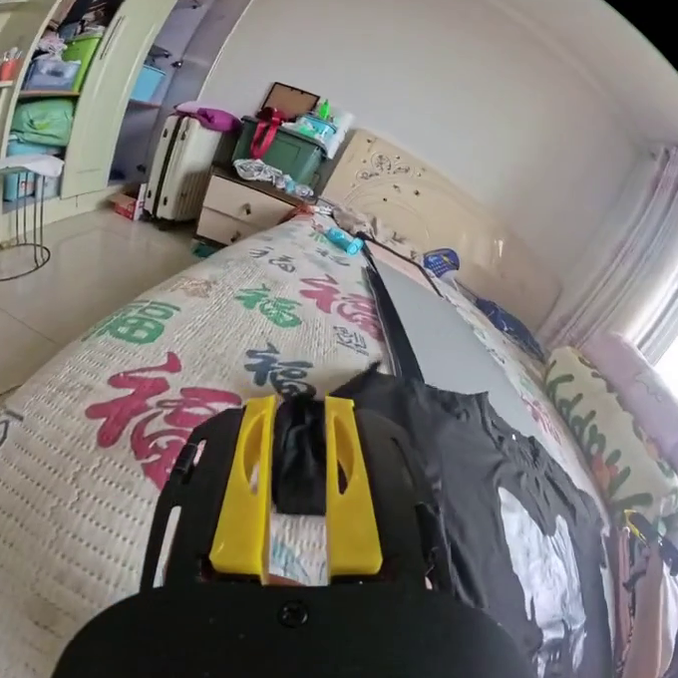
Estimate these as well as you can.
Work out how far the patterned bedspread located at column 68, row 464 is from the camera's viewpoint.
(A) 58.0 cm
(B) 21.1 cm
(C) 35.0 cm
B
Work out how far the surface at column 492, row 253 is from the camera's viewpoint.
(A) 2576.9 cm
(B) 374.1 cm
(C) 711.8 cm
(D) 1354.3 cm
B
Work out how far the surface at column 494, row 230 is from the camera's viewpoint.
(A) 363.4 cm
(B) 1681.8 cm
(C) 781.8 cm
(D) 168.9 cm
A
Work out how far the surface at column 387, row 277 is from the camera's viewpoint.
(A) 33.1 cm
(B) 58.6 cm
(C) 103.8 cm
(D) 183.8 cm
D
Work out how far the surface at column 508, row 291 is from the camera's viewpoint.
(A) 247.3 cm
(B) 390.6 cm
B
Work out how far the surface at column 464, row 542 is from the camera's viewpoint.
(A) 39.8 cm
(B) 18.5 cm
A
